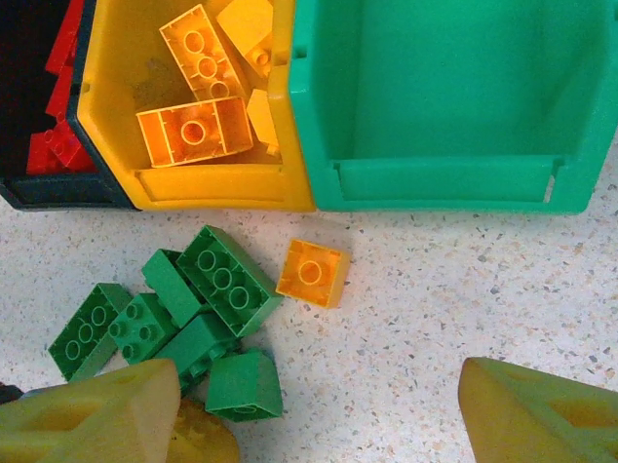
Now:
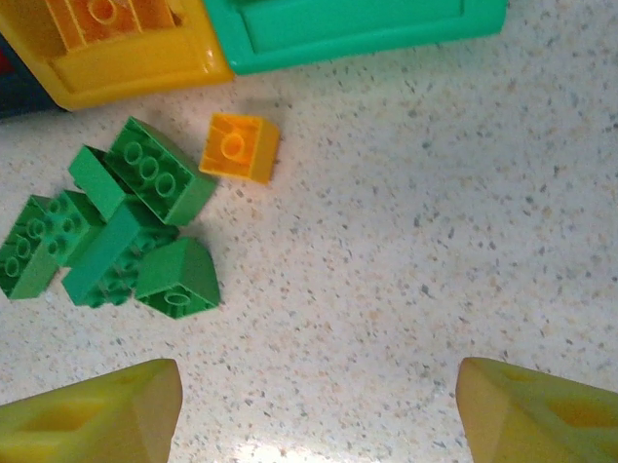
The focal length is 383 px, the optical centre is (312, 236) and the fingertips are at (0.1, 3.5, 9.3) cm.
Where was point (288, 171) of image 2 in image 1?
[357, 294]
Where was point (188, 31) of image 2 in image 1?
[280, 171]
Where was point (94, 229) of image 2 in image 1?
[168, 335]
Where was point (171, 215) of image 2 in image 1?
[243, 329]
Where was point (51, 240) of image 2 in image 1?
[125, 343]
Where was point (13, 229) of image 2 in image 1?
[76, 312]
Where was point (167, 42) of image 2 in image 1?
[255, 174]
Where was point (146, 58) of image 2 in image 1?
[232, 184]
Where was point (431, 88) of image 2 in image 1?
[501, 237]
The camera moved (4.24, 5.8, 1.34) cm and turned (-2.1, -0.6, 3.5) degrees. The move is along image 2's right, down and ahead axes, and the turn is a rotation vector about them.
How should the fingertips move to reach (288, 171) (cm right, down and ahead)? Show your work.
Same point in image 1: (357, 294)
Lens distortion: small
With the camera's turn undone = (357, 294) rotated by (2.1, 0.6, -3.5) degrees = (364, 277)
Shift in y = 277 - 171 = 106 px
Pixels from centre = 277 - 236 = 41 px
Depth = (focal length · move down - pixels from centre · move ahead) / shift = (383 · 5.8 - 41 · 1.34) / 106 = (2221.4 - 54.94) / 106 = 2166.46 / 106 = 20.4 cm
Right of the camera = (x - centre x) · depth / focal length = (288 - 312) · 20.4 / 383 = -1.3 cm
Down from the camera = (y - centre y) · depth / focal length = (171 - 236) · 20.4 / 383 = -3.5 cm
From the fingertips = (right, down, depth) - fingertips = (-1.3, -3.5, 20.4) - (0.1, 3.5, 9.3) = (-1.4, -7.0, 11.1) cm
Between the fingers? no
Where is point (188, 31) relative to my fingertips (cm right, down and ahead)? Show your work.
Same point in image 1: (280, 171)
Lens distortion: small
With the camera's turn undone = (280, 171) rotated by (2.1, 0.6, -3.5) degrees = (279, 159)
Shift in y = 159 - 31 = 128 px
Pixels from centre = 159 - 236 = -77 px
Depth = (focal length · move down - pixels from centre · move ahead) / shift = (383 · 5.8 - (-77) · 1.34) / 128 = (2221.4 - (-103.18)) / 128 = 2324.58 / 128 = 18.2 cm
Right of the camera = (x - centre x) · depth / focal length = (188 - 312) · 18.2 / 383 = -5.9 cm
Down from the camera = (y - centre y) · depth / focal length = (31 - 236) · 18.2 / 383 = -9.7 cm
From the fingertips = (right, down, depth) - fingertips = (-5.9, -9.7, 18.2) - (0.1, 3.5, 9.3) = (-6.0, -13.2, 8.9) cm
Between the fingers? no
